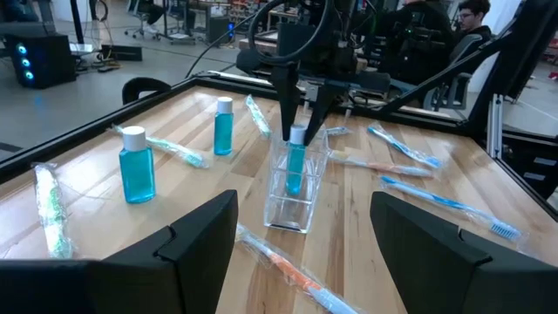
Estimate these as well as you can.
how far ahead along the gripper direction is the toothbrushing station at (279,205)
About 227 mm.

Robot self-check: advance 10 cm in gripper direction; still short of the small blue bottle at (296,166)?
Yes.

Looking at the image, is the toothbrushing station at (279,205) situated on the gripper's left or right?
Left.

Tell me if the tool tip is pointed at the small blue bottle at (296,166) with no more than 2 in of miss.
No.

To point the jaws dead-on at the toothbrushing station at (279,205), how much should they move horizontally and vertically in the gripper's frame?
Left: 13 mm, then down: 126 mm.

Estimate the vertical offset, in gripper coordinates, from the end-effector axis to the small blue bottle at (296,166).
Down: 77 mm.

